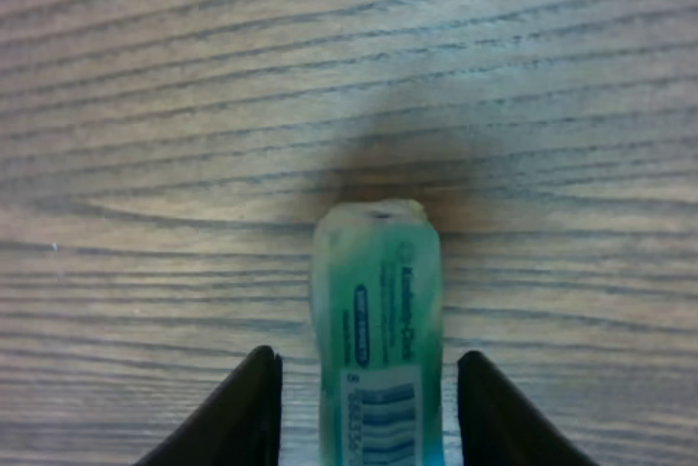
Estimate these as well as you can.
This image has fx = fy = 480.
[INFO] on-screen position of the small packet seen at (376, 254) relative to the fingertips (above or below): above
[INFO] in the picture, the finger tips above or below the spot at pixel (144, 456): above
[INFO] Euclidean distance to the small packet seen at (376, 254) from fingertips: 3.0 centimeters
